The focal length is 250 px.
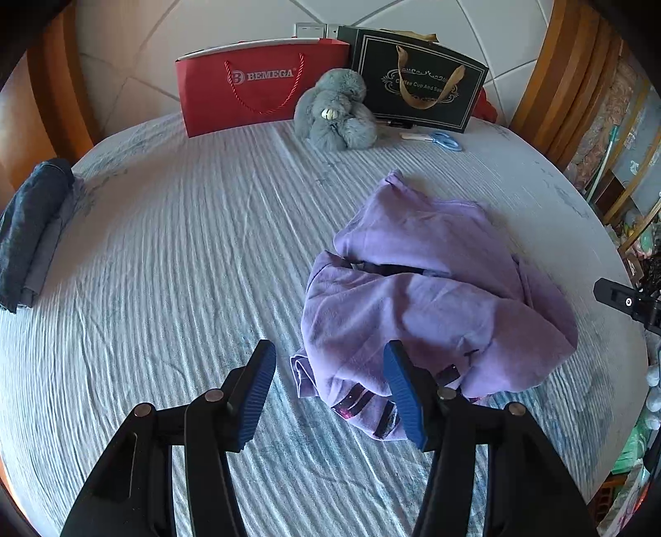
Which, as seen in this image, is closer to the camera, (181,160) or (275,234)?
(275,234)

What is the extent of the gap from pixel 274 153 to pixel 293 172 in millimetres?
53

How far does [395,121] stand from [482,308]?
41.0 centimetres

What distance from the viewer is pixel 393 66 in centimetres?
29.7

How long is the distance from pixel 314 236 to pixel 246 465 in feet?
0.68

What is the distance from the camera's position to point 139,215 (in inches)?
9.51

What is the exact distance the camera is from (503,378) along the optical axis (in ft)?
0.37

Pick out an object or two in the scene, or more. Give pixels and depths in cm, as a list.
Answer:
- grey plush toy (337, 111): 29.0 cm
- crumpled purple garment (434, 297): 14.0 cm
- black bag (417, 82): 32.5 cm
- red bag (260, 86): 29.3 cm
- striped bedspread (186, 255): 21.9 cm

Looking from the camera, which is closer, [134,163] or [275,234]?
[275,234]

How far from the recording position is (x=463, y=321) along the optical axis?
12.9cm

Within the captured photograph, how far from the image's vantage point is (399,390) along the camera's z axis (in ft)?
0.30

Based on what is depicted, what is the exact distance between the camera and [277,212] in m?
0.26

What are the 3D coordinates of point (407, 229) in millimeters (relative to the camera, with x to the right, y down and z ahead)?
(62, -40, 192)

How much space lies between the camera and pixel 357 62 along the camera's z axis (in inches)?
11.37

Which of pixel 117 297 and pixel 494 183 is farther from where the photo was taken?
pixel 494 183

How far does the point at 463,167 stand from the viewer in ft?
1.16

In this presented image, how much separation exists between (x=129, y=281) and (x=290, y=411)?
197 millimetres

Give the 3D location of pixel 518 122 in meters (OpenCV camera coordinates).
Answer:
(0.749, -0.619, 0.643)
